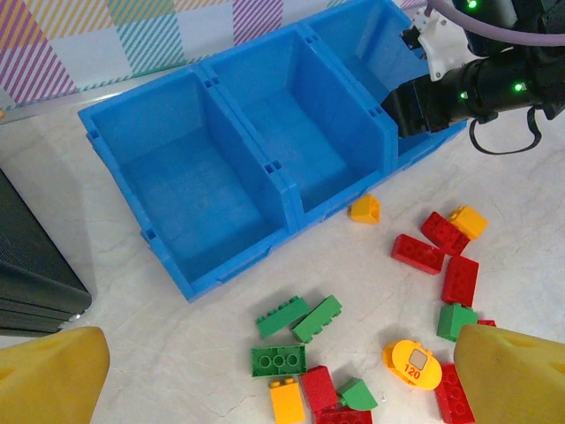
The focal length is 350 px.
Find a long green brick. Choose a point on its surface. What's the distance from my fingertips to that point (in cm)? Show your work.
Where the fingertips would meet: at (280, 344), depth ≈ 9.3 cm
Long green brick: at (279, 318), depth ≈ 40.5 cm
Forward = object depth - fingertip depth = 40.5 - 9.3 = 31.2 cm
Right of the fingertips ≈ 0.1 cm
Down from the fingertips ≈ 8.8 cm
Distance = √(forward² + right² + down²) = √(31.2² + 0.1² + 8.8²) = 32.4 cm
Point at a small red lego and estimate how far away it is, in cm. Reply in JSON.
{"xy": [462, 273], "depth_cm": 46.0}
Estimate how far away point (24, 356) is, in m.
0.072
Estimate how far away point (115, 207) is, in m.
0.465
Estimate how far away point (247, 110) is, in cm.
53.9
